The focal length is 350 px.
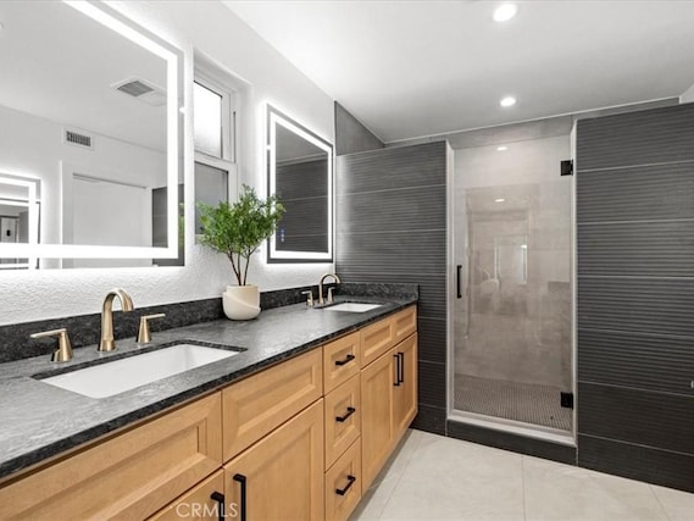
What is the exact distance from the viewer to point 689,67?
2275 mm

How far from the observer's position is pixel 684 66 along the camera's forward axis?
226 cm

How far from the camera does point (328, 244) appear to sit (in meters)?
2.68

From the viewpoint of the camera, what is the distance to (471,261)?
9.97ft

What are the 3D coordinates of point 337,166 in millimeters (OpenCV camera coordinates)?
(-72, -730, 2758)

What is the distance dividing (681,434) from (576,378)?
0.50 m

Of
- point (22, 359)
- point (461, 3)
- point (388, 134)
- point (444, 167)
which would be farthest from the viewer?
point (388, 134)

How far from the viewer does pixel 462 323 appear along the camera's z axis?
10.1ft

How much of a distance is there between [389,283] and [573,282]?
3.73 feet

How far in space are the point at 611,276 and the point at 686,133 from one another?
2.60ft

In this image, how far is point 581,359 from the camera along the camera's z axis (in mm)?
2006

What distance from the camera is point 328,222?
2695 mm

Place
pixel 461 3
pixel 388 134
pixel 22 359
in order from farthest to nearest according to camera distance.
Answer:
pixel 388 134 > pixel 461 3 > pixel 22 359

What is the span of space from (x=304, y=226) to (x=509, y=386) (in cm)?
212

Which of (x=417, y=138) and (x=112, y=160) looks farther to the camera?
(x=417, y=138)

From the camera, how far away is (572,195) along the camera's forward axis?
83.2 inches

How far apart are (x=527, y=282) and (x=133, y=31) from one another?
2.97 metres

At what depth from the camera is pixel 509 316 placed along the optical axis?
2.97m

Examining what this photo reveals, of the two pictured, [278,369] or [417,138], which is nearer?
[278,369]

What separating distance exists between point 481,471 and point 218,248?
185cm

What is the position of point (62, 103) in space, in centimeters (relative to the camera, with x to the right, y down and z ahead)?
(-93, -52, 119)

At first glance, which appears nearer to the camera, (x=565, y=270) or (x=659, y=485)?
(x=659, y=485)

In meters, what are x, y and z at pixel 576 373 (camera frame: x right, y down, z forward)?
(1.34, 0.66, 2.03)
